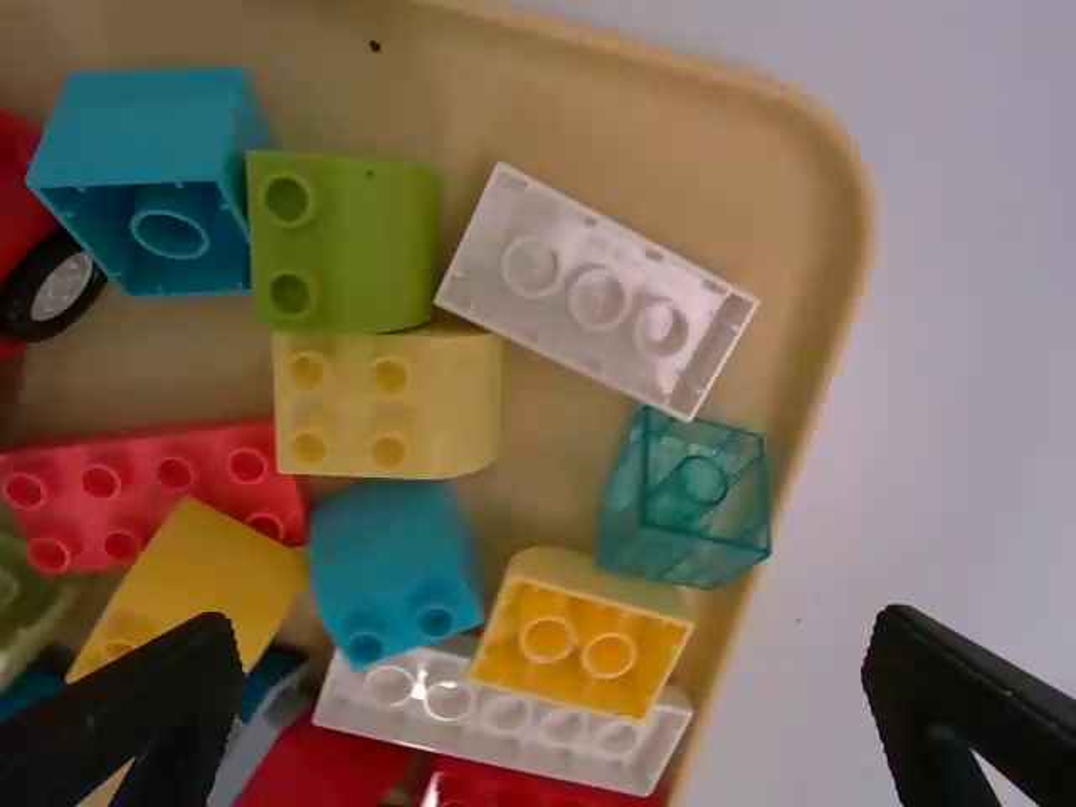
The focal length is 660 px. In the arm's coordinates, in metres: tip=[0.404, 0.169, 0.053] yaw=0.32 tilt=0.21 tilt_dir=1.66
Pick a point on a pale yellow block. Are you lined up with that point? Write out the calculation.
Pale yellow block: pixel (400, 404)
Spot straight below the gripper: (540, 471)
Gap right in the image ~ -0.029 m
Gap up in the image ~ 0.024 m
Image right, in the arm's axes = (cos(yaw), sin(yaw)) = (cos(0.32), sin(0.32)) = (0.949, 0.315)
Image up, in the arm's axes = (-sin(yaw), cos(yaw)) = (-0.315, 0.949)
Move = gap right * image right + gap up * image up = -0.029 * (0.949, 0.315) + 0.024 * (-0.315, 0.949) = (-0.035, 0.014) m
Goal = tip + move = (0.404, 0.169) + (-0.035, 0.014) = (0.369, 0.183) m
Length of the move = sqrt((-0.035)**2 + 0.014**2) = 0.038 m
Lined up (within 0.02 m)? 0.038 >= 0.02, so no
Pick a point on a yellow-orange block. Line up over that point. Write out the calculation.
Yellow-orange block: pixel (584, 638)
Spot straight below the gripper: (540, 471)
Gap right in the image ~ 0.010 m
Gap up in the image ~ -0.037 m
Image right, in the arm's axes = (cos(yaw), sin(yaw)) = (cos(0.32), sin(0.32)) = (0.949, 0.315)
Image up, in the arm's axes = (-sin(yaw), cos(yaw)) = (-0.315, 0.949)
Move = gap right * image right + gap up * image up = 0.010 * (0.949, 0.315) + (-0.037) * (-0.315, 0.949) = (0.021, -0.032) m
Goal = tip + move = (0.404, 0.169) + (0.021, -0.032) = (0.425, 0.137) m
Length of the move = sqrt(0.021**2 + (-0.032)**2) = 0.038 m
Lined up to begin with (within 0.02 m)? 0.038 >= 0.02, so no
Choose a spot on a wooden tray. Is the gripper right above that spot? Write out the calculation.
Wooden tray: pixel (712, 158)
Spot straight below the gripper: (540, 471)
Gap right in the image ~ 0.039 m
Gap up in the image ~ 0.074 m
Image right, in the arm's axes = (cos(yaw), sin(yaw)) = (cos(0.32), sin(0.32)) = (0.949, 0.315)
Image up, in the arm's axes = (-sin(yaw), cos(yaw)) = (-0.315, 0.949)
Move = gap right * image right + gap up * image up = 0.039 * (0.949, 0.315) + 0.074 * (-0.315, 0.949) = (0.014, 0.083) m
Goal = tip + move = (0.404, 0.169) + (0.014, 0.083) = (0.418, 0.252) m
Length of the move = sqrt(0.014**2 + 0.083**2) = 0.084 m
Lined up (within 0.02 m)? 0.084 >= 0.02, so no
